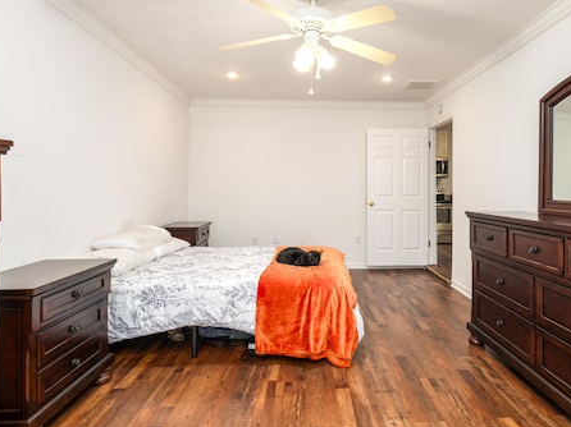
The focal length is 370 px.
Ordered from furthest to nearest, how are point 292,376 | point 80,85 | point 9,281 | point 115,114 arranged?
point 115,114 > point 80,85 > point 292,376 > point 9,281

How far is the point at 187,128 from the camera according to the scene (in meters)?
5.74

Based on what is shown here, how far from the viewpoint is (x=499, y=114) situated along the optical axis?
334 centimetres

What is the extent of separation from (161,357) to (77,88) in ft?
7.04

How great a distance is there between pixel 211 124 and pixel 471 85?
3.71 metres

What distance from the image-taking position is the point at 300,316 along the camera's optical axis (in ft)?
8.89

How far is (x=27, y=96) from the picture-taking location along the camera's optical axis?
2.57 metres

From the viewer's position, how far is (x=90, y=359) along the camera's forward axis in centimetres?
248

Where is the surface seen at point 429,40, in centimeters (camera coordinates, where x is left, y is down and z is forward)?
(-132, -159, 317)

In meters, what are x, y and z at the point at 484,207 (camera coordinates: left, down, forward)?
(-2.13, -0.06, 3.77)

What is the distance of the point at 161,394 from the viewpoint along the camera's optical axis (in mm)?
2441

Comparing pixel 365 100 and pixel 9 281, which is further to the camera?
pixel 365 100

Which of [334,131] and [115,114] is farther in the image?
[334,131]

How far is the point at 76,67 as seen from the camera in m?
3.04

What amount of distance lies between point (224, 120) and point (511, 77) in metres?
3.99

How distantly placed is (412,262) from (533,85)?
3330mm

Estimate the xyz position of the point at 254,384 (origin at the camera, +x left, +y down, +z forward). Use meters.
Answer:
(0.18, 1.07, 2.50)

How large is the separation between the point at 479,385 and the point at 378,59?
2245 mm

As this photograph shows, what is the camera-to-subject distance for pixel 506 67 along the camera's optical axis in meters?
3.19

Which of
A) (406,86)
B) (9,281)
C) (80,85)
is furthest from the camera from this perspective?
(406,86)

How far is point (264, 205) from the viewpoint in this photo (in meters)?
5.85

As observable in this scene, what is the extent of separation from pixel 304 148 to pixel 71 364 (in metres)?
4.18
